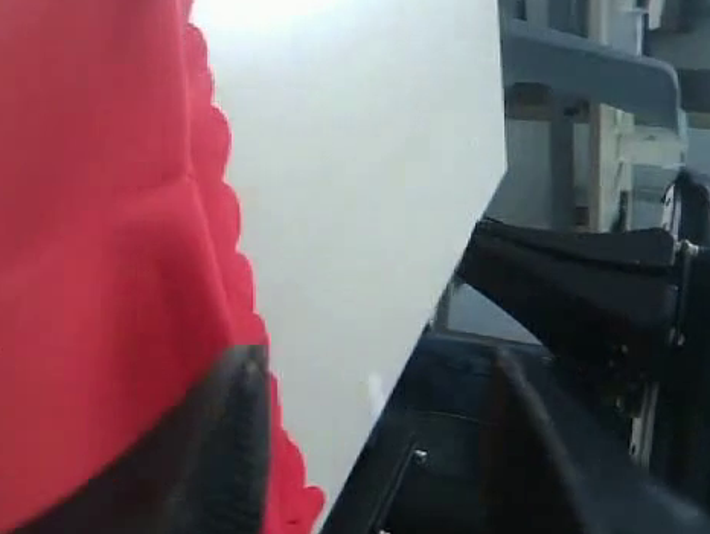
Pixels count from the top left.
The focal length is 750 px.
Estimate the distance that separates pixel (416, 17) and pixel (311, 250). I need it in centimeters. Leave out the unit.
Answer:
21.8
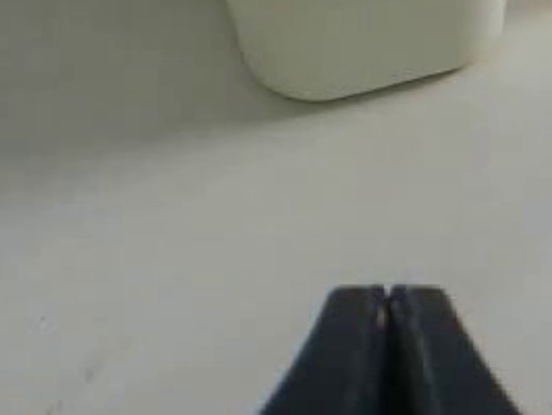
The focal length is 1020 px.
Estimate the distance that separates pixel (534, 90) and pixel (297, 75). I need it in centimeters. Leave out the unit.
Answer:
13.5
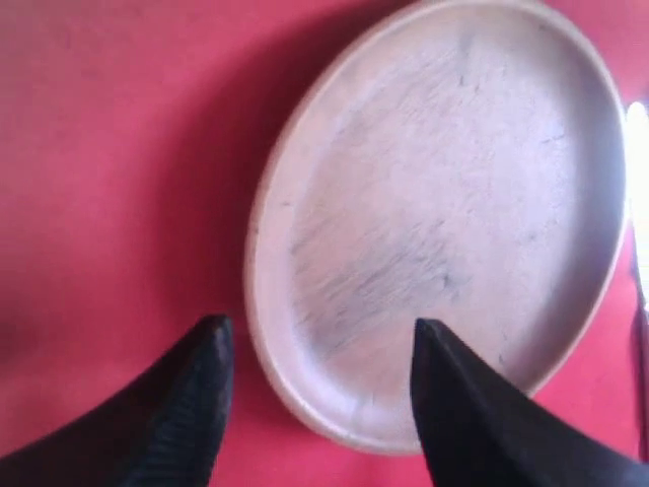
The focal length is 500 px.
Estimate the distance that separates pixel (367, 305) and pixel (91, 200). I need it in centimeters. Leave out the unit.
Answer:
8.9
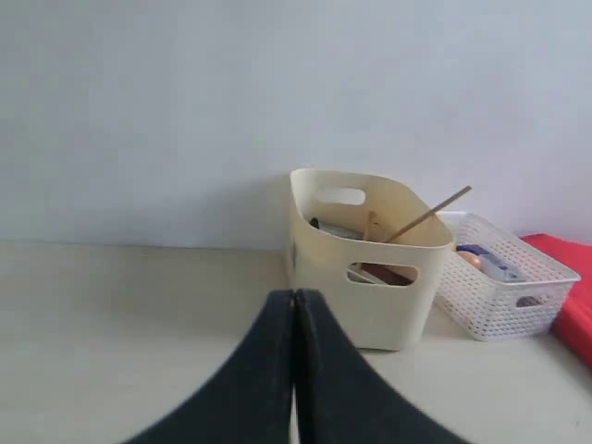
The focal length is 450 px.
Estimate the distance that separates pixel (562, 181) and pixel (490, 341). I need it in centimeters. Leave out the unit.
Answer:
36.0
